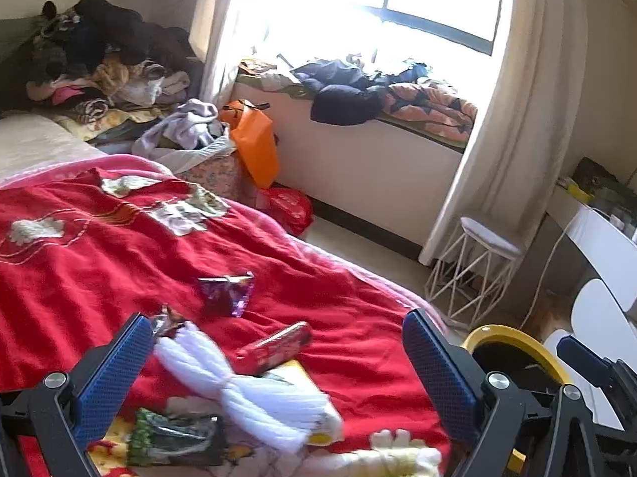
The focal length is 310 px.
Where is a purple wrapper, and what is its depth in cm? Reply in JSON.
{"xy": [229, 295], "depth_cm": 34.1}
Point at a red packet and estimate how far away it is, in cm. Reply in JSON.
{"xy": [274, 349], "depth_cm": 28.1}
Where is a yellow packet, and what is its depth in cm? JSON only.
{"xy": [304, 377], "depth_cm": 25.7}
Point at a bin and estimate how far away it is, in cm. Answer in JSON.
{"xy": [503, 340], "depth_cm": 37.5}
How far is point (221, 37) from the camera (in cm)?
152.2
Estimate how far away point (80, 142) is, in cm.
85.0
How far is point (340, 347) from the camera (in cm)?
32.9
